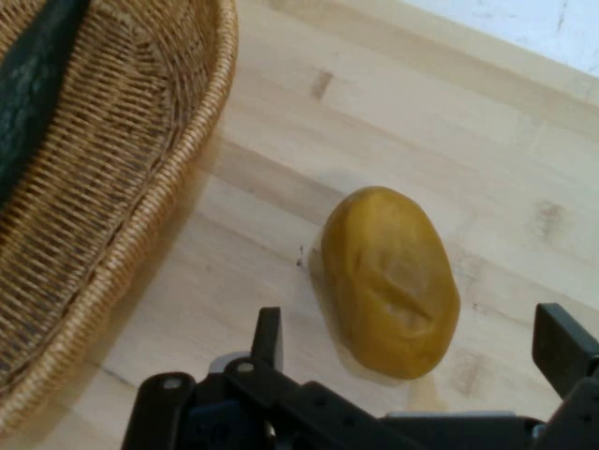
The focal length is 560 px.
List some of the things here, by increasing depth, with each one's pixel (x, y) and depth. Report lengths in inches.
yellow potato: [388, 276], 9.9 in
dark green cucumber: [32, 71], 12.2 in
brown wicker basket: [147, 82], 13.4 in

